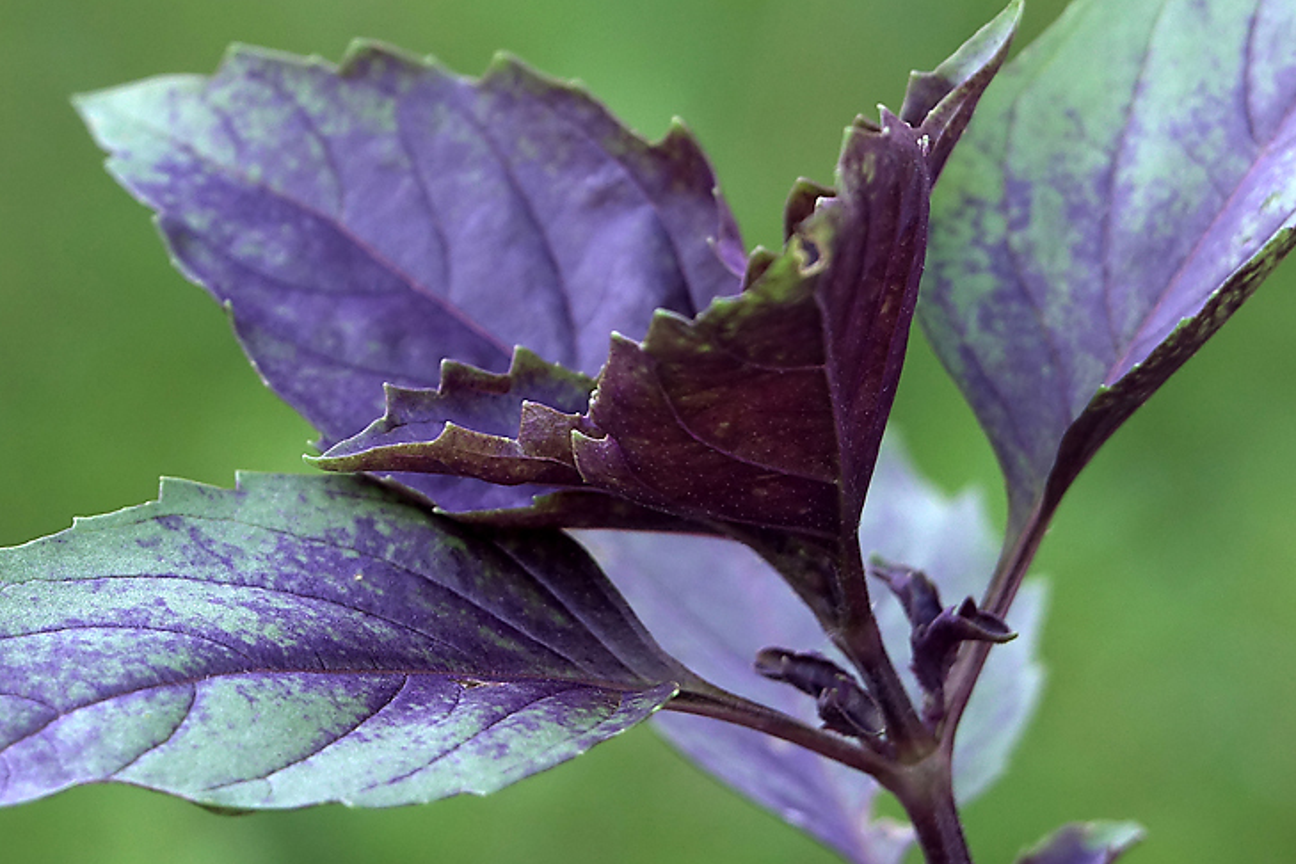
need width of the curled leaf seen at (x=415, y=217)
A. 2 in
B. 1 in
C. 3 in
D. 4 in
B.
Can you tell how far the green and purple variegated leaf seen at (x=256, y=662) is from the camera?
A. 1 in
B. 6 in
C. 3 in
B.
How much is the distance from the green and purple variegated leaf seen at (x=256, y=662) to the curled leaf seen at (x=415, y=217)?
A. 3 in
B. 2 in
B.
